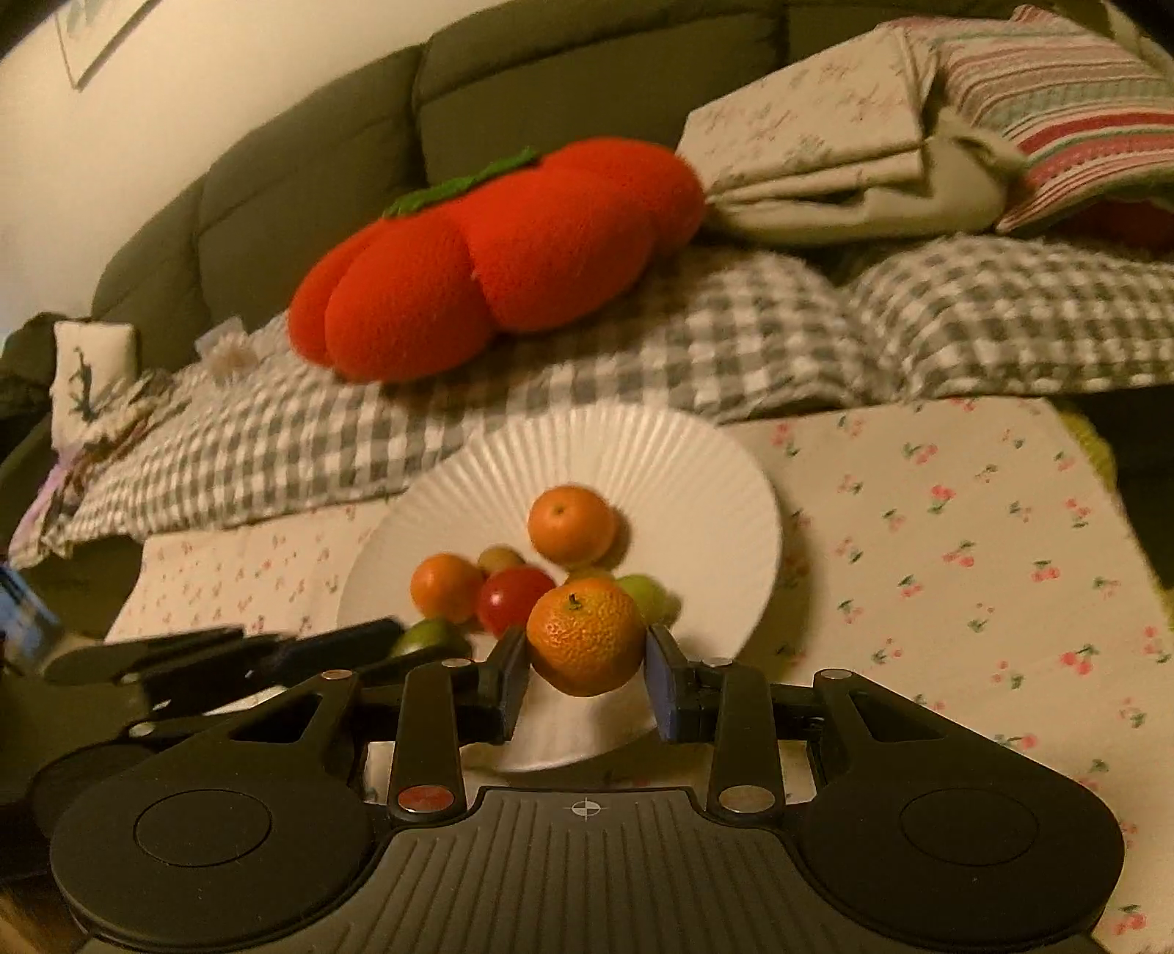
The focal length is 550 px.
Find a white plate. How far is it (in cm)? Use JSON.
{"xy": [695, 498], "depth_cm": 25.6}
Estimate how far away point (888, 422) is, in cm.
26.0
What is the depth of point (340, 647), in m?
0.178
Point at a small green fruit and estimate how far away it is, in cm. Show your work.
Pixel: (654, 594)
Opposite edges: (632, 574), (664, 618)
Apparent size = sqrt((664 - 632)^2 + (618 - 574)^2) = 54 px
Real size ≈ 2.1 cm
Distance from the camera = focal length * real size / apparent size = 550 * 2.1 / 54 = 21.4 cm
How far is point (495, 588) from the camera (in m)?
0.237
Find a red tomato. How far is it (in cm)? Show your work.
Pixel: (507, 597)
Opposite edges: (486, 628), (533, 566)
Apparent size = sqrt((533 - 486)^2 + (628 - 566)^2) = 78 px
Real size ≈ 3.5 cm
Distance from the camera = focal length * real size / apparent size = 550 * 3.5 / 78 = 24.7 cm
